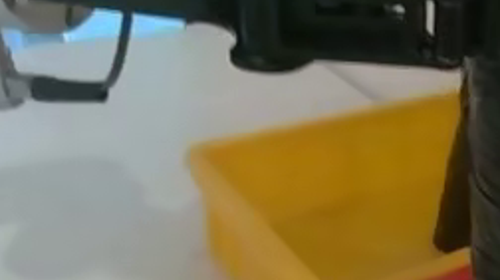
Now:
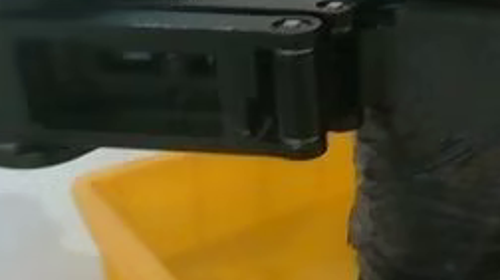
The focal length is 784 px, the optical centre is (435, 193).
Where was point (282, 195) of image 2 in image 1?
[365, 174]
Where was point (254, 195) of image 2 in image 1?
[341, 172]
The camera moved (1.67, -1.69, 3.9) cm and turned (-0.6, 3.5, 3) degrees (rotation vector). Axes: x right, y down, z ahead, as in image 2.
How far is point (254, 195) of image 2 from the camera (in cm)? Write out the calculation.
Match in image 1: (341, 172)
Lens distortion: small
Corrected for the turn = (341, 172) rotated by (0.6, -3.5, -3) degrees = (291, 170)
Shift in x = 291 − 254 = 37 px
Pixels from centre = 291 − 435 = -144 px
Depth = (focal length × move right − pixels from centre × move ahead) / shift = (784 × 1.67 − (-144) × 3.9) / 37 = (1309.28 − (-561.6)) / 37 = 1870.88 / 37 = 50.6 cm
